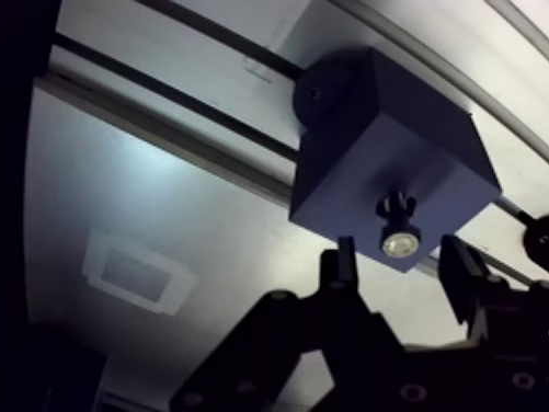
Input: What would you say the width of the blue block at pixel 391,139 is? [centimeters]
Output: 10.9
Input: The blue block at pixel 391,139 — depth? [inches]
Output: 6.7
